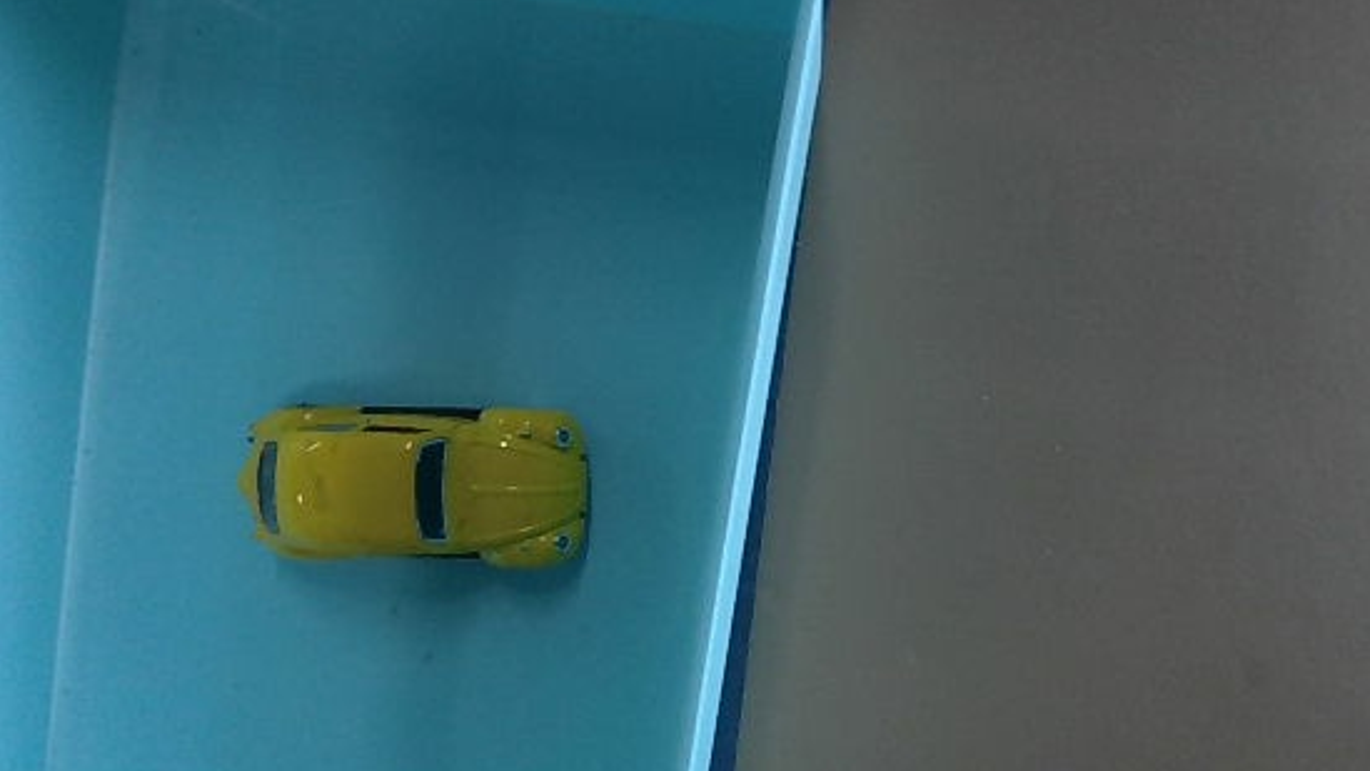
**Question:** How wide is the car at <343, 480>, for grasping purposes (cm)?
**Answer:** ~4.6 centimeters.

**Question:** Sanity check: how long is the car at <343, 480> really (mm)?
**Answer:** ~104 millimeters.

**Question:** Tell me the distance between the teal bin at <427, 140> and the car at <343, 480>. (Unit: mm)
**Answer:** ~112 millimeters.

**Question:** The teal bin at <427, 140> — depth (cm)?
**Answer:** ~36.3 centimeters.

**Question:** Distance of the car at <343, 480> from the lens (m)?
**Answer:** ~0.333 meters.

